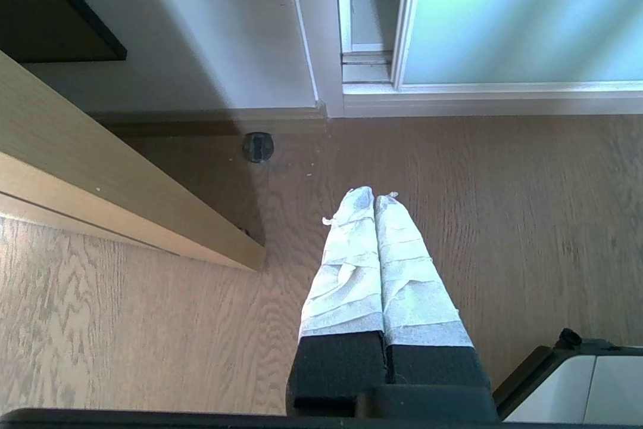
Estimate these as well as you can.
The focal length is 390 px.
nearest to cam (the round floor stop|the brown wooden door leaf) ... the brown wooden door leaf
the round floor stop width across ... 0.06 m
